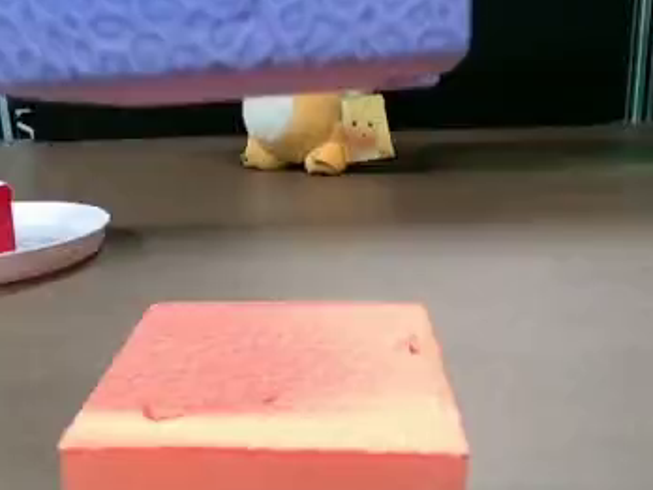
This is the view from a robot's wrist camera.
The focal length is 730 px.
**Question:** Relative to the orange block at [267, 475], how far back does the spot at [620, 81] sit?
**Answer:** About 124.4 cm.

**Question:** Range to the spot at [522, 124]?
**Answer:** About 136.1 cm.

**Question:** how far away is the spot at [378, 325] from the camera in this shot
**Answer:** About 14.8 cm.

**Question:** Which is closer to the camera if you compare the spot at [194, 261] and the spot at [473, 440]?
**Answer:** The spot at [473, 440].

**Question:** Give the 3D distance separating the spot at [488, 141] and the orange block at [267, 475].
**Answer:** About 107.5 cm.

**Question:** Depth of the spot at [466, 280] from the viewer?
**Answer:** About 43.2 cm.

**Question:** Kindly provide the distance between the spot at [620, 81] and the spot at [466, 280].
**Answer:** About 107.4 cm.

